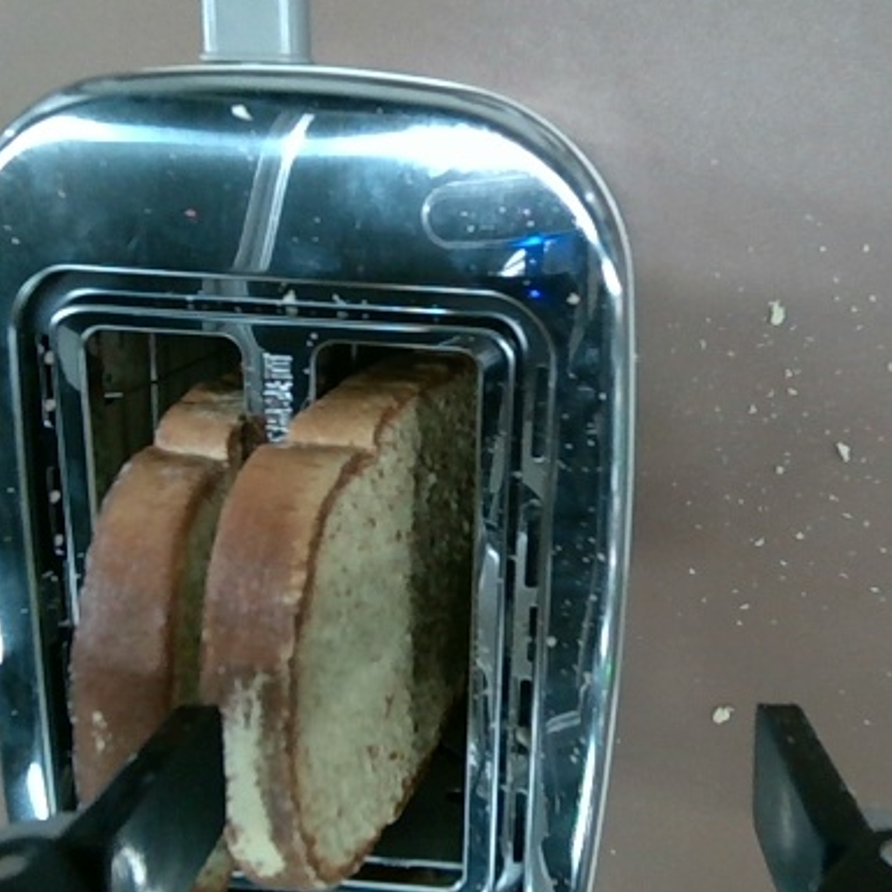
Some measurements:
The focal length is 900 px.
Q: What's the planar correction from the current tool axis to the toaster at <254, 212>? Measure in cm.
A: 5.0 cm to the left, 9.5 cm up
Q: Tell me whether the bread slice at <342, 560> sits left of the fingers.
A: Yes
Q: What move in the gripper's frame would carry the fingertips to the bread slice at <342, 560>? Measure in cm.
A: 3.0 cm to the left, 2.7 cm up, 1.2 cm forward
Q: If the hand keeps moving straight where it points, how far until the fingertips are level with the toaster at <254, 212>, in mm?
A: ~28 mm
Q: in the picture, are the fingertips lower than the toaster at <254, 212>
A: Yes
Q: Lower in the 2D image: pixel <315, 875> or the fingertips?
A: Pixel <315, 875>
